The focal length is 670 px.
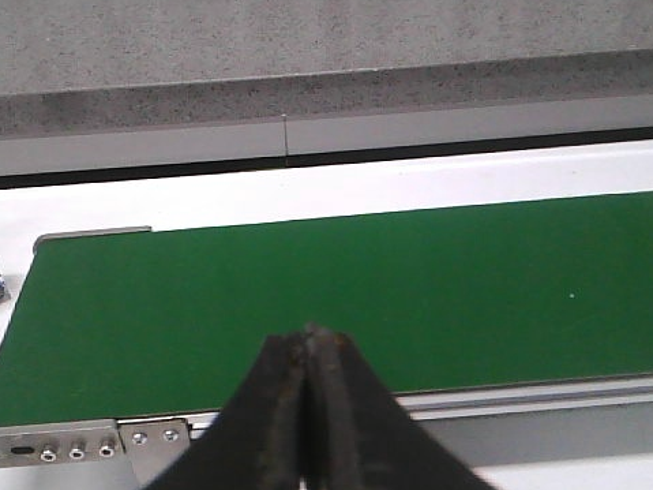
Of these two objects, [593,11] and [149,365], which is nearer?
[149,365]

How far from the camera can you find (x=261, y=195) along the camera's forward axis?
0.592 meters

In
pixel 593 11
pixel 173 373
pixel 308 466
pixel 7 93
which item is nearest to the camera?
pixel 308 466

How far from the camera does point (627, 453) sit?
1.284 feet

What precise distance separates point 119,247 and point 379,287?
173mm

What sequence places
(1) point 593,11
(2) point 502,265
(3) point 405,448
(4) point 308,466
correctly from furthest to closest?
(1) point 593,11
(2) point 502,265
(4) point 308,466
(3) point 405,448

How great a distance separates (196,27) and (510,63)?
29.6cm

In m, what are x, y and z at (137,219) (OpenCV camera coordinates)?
(-0.163, -0.022, 0.571)

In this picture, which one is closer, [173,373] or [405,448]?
[405,448]

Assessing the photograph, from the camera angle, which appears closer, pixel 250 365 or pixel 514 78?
pixel 250 365

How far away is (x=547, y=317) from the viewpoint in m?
0.379

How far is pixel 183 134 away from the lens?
1.960ft

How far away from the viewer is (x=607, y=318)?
37.6cm

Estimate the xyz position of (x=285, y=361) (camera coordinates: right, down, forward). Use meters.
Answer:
(-0.006, 0.018, 0.103)

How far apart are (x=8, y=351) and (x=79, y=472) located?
82 mm

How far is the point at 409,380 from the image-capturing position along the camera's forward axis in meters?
0.348

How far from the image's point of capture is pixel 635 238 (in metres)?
0.427

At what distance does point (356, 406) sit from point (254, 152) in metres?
0.547

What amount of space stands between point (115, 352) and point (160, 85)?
0.891 feet

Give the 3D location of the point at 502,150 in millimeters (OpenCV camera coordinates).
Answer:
(166, -89, 637)

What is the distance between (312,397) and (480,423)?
327mm

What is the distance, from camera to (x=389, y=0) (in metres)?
0.680

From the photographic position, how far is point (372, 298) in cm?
39.4
